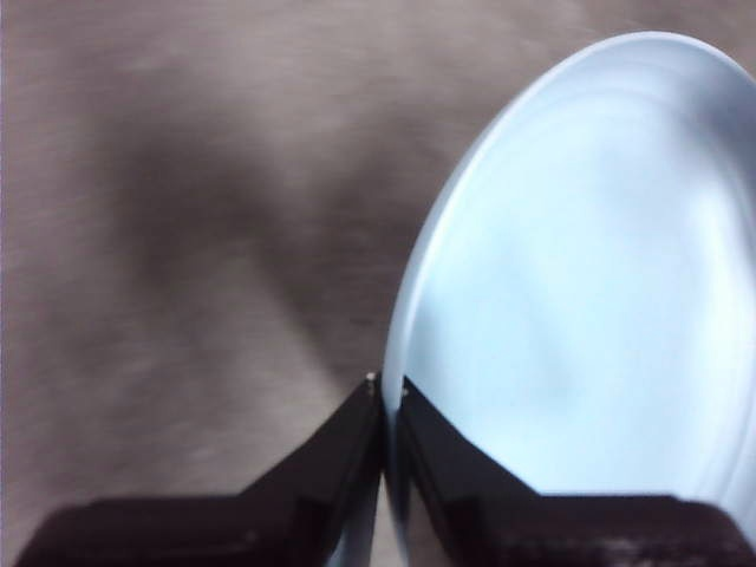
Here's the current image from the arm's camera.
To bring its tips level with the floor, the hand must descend 0.122 m.
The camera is 0.256 m above the floor.
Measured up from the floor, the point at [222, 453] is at 0.000 m.
